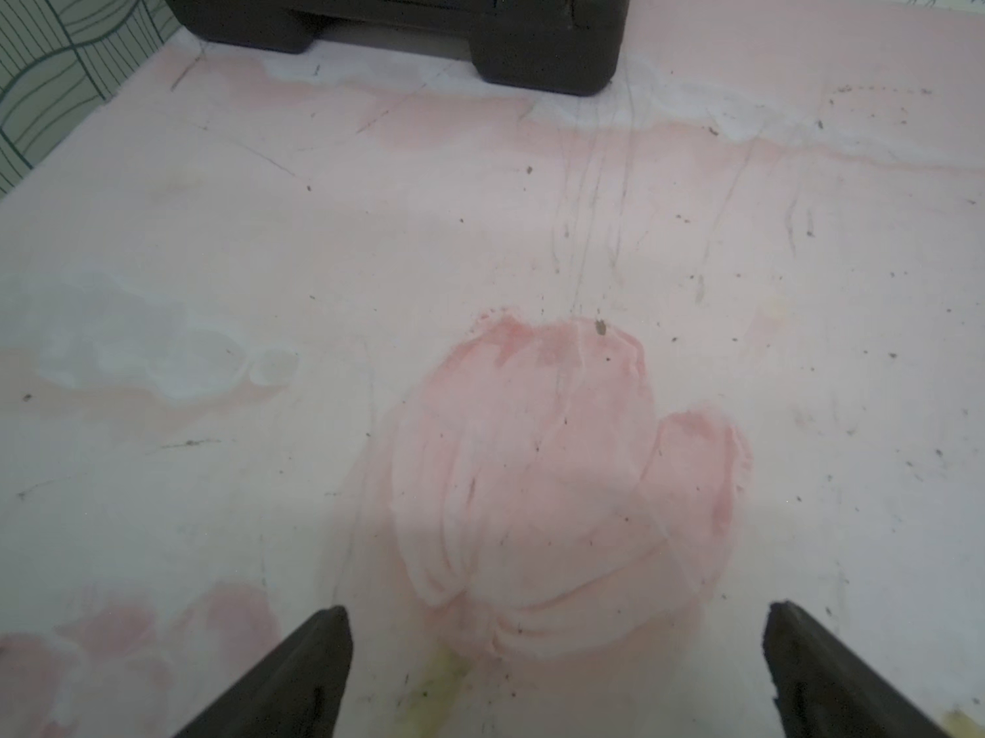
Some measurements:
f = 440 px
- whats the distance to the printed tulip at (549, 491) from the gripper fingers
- 4.6 cm away.
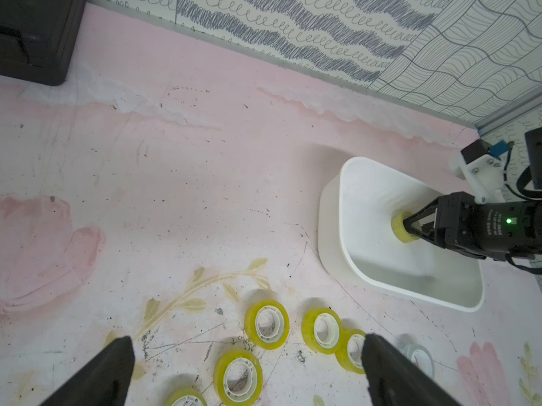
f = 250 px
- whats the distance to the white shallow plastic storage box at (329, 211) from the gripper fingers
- 25.4 cm away.
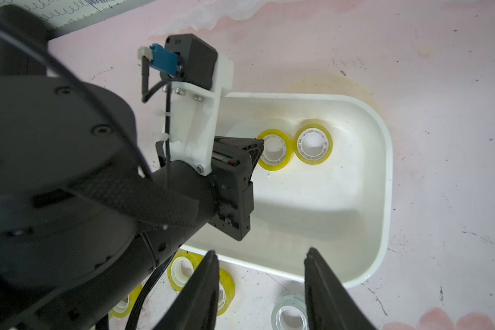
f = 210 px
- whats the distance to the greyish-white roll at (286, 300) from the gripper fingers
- 19.5 cm away.
